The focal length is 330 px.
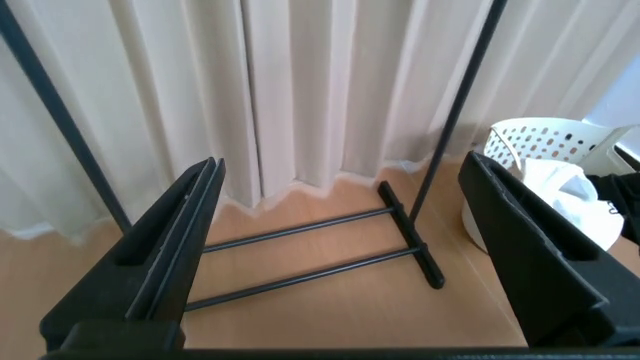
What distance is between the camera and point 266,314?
874mm

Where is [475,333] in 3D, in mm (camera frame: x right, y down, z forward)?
(421, 404, 854)

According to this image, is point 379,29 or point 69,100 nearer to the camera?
point 69,100

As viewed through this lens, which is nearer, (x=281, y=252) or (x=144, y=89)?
(x=144, y=89)

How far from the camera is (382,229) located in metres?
1.083

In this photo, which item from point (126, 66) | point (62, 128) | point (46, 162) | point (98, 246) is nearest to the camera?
point (62, 128)

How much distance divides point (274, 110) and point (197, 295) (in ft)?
1.812

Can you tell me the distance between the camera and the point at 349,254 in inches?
39.84

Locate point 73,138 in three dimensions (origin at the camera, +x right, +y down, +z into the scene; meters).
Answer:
(-0.391, -0.068, 0.522)

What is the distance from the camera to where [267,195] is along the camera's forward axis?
108.9cm

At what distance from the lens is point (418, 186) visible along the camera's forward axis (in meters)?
1.233

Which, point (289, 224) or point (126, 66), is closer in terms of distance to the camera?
point (126, 66)

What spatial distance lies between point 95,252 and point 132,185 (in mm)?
259

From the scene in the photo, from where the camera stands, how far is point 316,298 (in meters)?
0.910

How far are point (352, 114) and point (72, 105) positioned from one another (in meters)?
0.737

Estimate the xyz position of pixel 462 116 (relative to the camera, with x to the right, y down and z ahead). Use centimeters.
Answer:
(53.1, -23.2, 118.0)

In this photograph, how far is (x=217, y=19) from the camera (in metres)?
0.669

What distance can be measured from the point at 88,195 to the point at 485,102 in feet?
4.287

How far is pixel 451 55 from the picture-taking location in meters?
0.948

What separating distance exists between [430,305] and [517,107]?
836 mm

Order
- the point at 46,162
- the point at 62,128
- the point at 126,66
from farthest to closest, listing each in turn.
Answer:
1. the point at 46,162
2. the point at 126,66
3. the point at 62,128

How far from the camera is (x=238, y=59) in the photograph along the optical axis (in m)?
0.723

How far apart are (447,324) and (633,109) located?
3.788 ft
